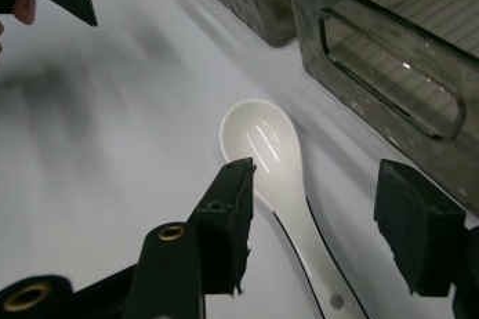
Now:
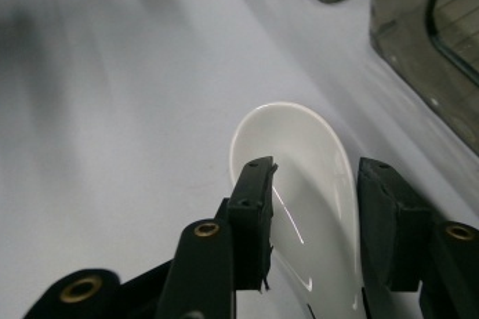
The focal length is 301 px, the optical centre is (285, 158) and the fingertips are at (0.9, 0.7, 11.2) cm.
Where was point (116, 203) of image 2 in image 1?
[135, 183]
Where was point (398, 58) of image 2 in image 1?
[319, 75]
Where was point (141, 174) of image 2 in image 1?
[153, 163]
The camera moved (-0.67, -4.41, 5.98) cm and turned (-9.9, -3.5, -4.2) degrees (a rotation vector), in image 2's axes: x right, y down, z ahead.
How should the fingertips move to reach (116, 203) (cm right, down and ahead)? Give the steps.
Match in image 1: (135, 183)
Lens distortion: small
Without the rotation = (135, 183) rotated by (9.9, 3.5, 4.2) degrees = (157, 121)
Parallax in y = 121 - 203 = -82 px
Pixels from centre = 121 - 158 = -37 px
Depth = (focal length * move down - pixels from centre * move ahead) / parallax = (301 * (-4.41) - (-37) * 5.98) / (-82) = (-1327.41 - (-221.26)) / (-82) = -1106.15 / (-82) = 13.5 cm
Right of the camera = (x - centre x) * depth / focal length = (116 - 285) * 13.5 / 301 = -7.6 cm
Down from the camera = (y - centre y) * depth / focal length = (203 - 158) * 13.5 / 301 = 2.0 cm
Offset = (right, down, depth) - fingertips = (-7.6, 2.0, 13.5) - (0.9, 0.7, 11.2) = (-8.5, 1.3, 2.3) cm
Between the fingers? no
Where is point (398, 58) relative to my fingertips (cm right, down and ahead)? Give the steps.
Match in image 1: (319, 75)
Lens distortion: small
Without the rotation = (319, 75) rotated by (9.9, 3.5, 4.2) degrees = (349, 18)
Parallax in x = 349 - 398 = -49 px
Pixels from centre = 349 - 285 = 64 px
Depth = (focal length * move right - pixels from centre * move ahead) / parallax = (301 * (-0.67) - 64 * 5.98) / (-49) = (-201.67 - 382.72) / (-49) = -584.39 / (-49) = 11.9 cm
Right of the camera = (x - centre x) * depth / focal length = (398 - 285) * 11.9 / 301 = 4.5 cm
Down from the camera = (y - centre y) * depth / focal length = (58 - 158) * 11.9 / 301 = -4.0 cm
Offset = (right, down, depth) - fingertips = (4.5, -4.0, 11.9) - (0.9, 0.7, 11.2) = (3.6, -4.7, 0.7) cm
Between the fingers? no
